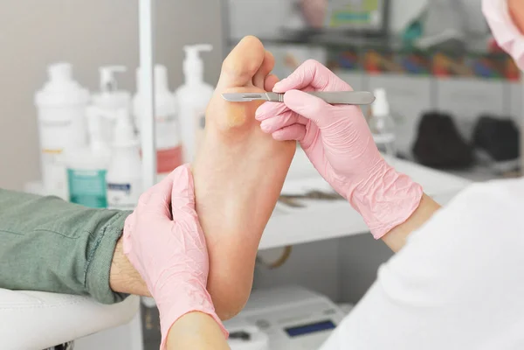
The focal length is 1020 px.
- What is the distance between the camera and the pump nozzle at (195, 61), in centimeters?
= 132.8
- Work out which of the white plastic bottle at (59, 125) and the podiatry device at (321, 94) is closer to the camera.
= podiatry device
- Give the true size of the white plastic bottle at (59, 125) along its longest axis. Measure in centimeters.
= 17.0
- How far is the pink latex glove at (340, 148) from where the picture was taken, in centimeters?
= 102.6
